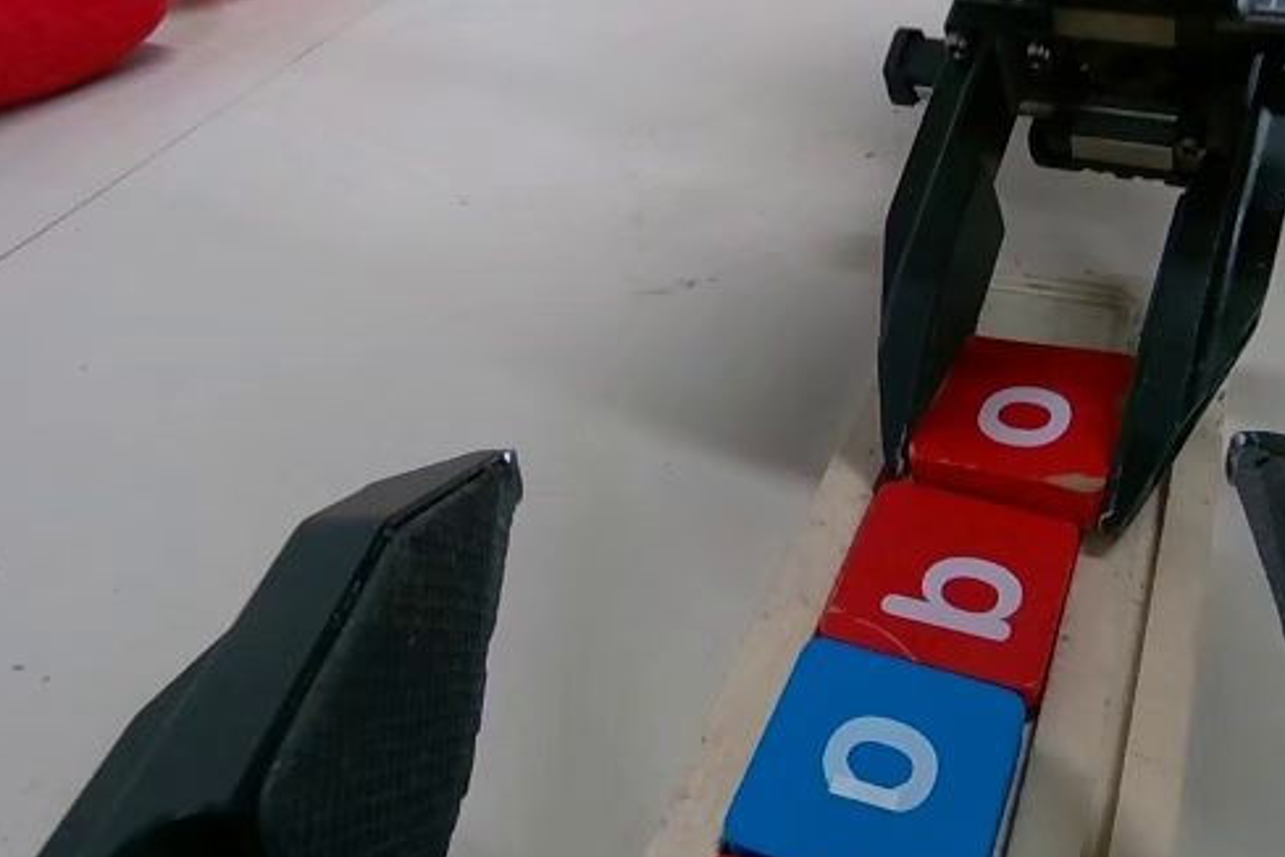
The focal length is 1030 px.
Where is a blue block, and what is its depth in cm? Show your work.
Location: (886, 755)
Edge pixels: (766, 733), (1000, 819)
Size in the image = √((1000 - 766)² + (819 - 733)²) = 249 px
True size ≈ 3.0 cm
Distance from the camera = focal length · true size / size in the image = 1030 · 3.0 / 249 = 12.4 cm
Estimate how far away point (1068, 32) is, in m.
0.157
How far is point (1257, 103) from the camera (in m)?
0.153
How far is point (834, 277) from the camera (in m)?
0.216
